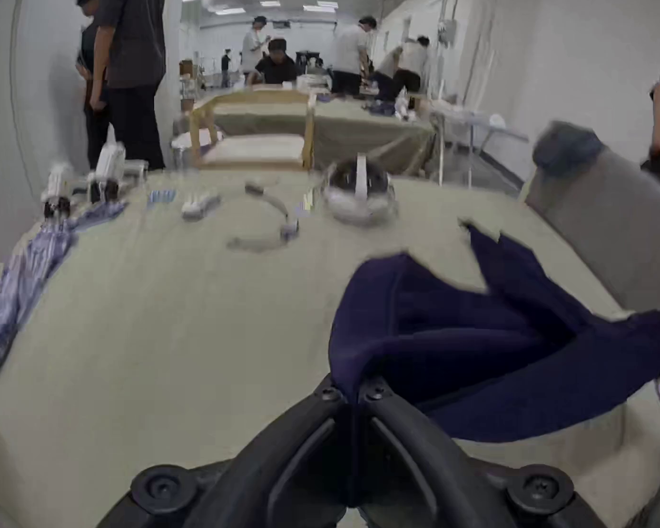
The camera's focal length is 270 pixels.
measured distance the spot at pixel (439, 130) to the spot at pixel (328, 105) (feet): 3
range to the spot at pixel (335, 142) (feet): 6
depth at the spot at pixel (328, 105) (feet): 7
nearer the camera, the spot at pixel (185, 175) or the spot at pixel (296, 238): spot at pixel (296, 238)
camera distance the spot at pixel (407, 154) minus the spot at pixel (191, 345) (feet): 5
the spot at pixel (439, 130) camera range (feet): 6
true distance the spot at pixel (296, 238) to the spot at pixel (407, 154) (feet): 5
